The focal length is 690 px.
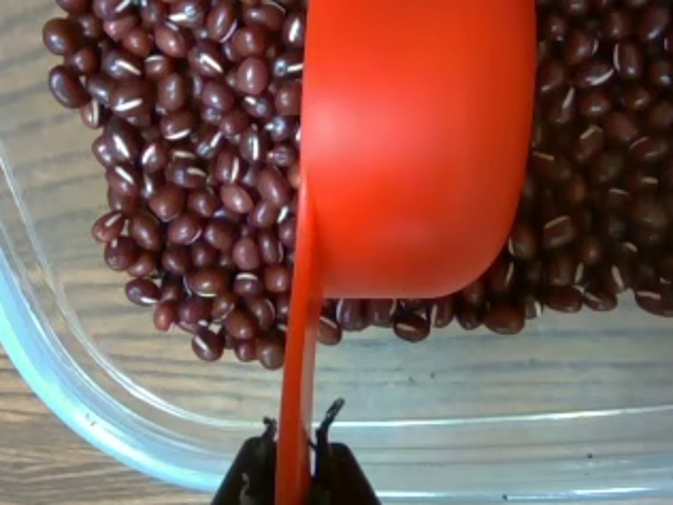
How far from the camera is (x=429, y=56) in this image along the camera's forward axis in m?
0.090

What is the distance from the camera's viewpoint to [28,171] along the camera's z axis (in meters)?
0.196

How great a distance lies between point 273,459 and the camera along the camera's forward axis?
0.278 ft

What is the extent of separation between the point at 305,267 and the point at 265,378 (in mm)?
123

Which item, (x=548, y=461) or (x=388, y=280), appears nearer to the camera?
(x=388, y=280)

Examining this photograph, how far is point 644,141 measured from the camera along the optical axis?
0.125m

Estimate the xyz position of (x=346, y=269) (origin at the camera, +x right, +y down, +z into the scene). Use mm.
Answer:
(1, 2, 98)

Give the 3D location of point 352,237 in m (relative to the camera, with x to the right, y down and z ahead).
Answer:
(0.002, -0.002, 0.095)

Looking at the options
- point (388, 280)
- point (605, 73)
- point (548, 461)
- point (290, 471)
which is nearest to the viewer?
point (290, 471)

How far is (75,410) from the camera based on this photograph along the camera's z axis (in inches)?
4.85

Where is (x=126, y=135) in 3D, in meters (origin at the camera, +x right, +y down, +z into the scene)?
(-0.041, -0.023, 0.132)

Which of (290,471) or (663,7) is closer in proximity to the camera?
(290,471)

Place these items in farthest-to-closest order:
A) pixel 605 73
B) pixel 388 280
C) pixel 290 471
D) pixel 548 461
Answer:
1. pixel 548 461
2. pixel 605 73
3. pixel 388 280
4. pixel 290 471

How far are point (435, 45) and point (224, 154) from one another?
5.5 centimetres

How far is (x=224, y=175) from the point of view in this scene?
13.2 cm

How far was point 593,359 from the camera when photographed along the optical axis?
0.180 meters

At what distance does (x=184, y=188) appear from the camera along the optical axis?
0.445ft

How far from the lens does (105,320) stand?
211 mm

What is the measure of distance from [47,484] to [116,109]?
173 millimetres

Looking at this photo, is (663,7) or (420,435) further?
(420,435)

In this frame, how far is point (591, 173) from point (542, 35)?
2.8 centimetres

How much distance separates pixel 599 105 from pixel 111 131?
3.64 inches

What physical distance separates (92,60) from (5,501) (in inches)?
7.82
